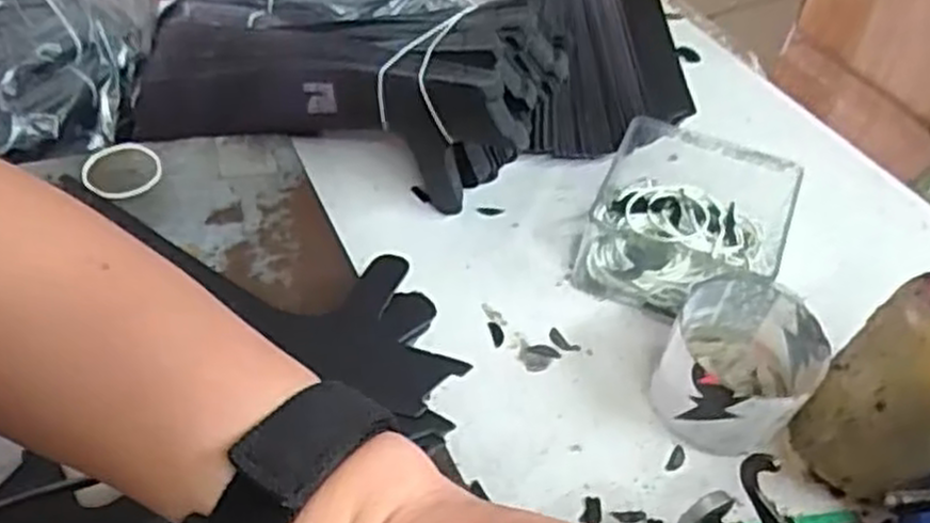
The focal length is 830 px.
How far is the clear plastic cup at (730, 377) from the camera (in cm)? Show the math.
Endpoints: (780, 286), (697, 450)
Real span: about 8.9 cm
Apparent span = sqrt((780 - 697)^2 + (450 - 286)^2) = 184 px
Distance from the camera = focal length * real span / apparent span = 830 * 8.9 / 184 = 40.1 cm
